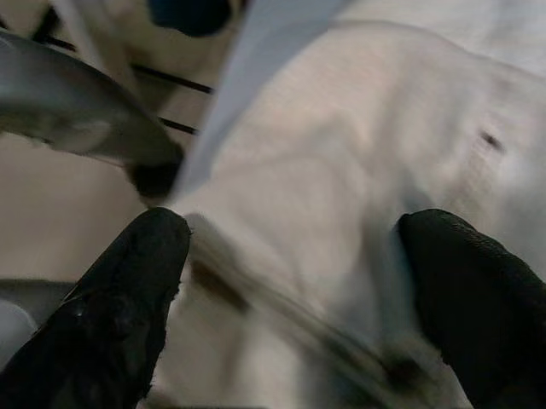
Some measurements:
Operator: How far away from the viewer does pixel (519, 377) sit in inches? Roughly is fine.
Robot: 2 in
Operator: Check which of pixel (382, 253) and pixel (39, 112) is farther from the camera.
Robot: Pixel (39, 112)
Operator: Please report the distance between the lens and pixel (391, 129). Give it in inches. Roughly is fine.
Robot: 4 in
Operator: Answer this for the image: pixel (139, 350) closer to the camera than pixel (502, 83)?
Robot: Yes
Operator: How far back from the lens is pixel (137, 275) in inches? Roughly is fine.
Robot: 3 in
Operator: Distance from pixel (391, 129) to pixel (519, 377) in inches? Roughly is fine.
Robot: 3 in
